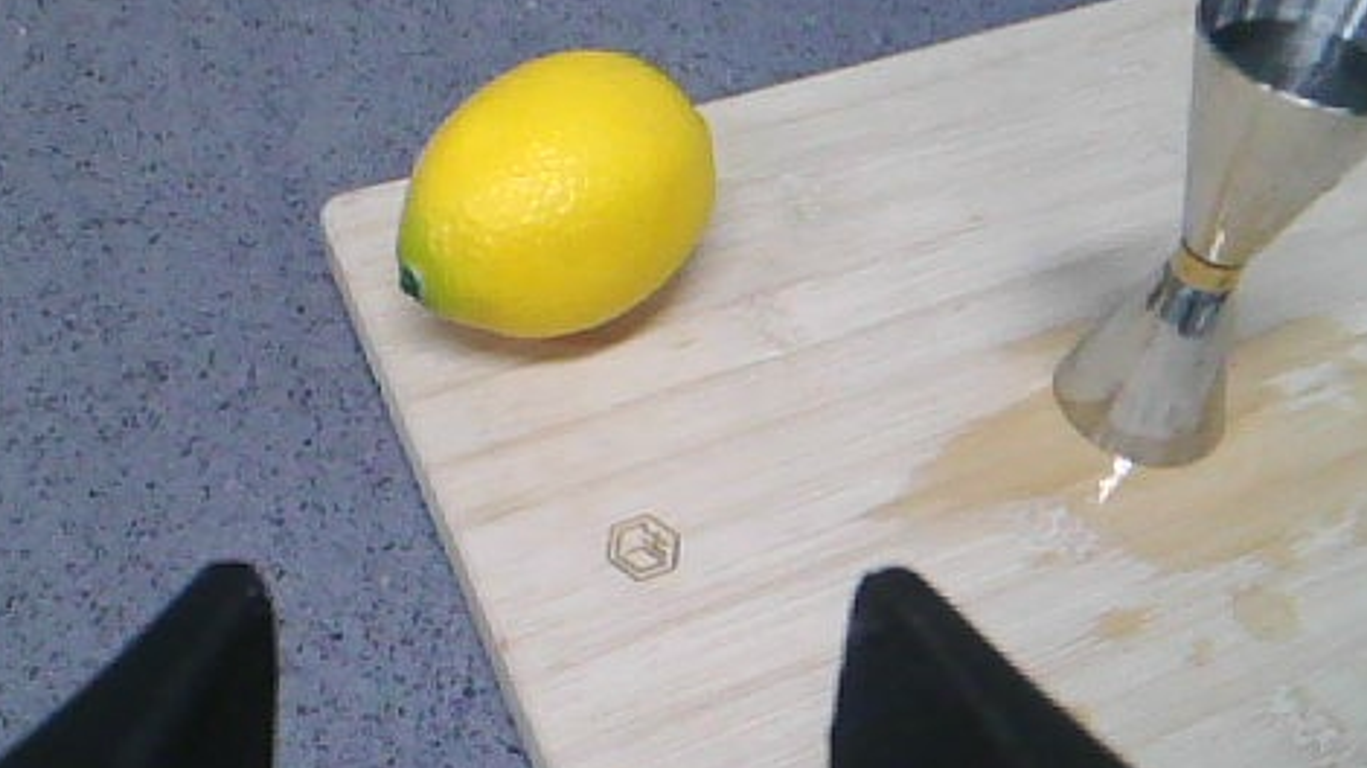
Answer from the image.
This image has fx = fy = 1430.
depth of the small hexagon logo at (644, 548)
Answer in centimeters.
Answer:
The camera is 33.0 cm from the small hexagon logo at (644, 548).
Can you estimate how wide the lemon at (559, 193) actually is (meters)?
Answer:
Just about 0.071 m.
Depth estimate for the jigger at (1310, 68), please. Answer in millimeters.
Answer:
Depth: 295 mm.
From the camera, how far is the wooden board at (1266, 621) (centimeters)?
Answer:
32.4 cm or so.
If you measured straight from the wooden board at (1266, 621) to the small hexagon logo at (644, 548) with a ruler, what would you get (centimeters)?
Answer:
Approximately 14.0 cm.
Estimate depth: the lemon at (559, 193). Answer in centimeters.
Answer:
It's about 33.2 cm away.
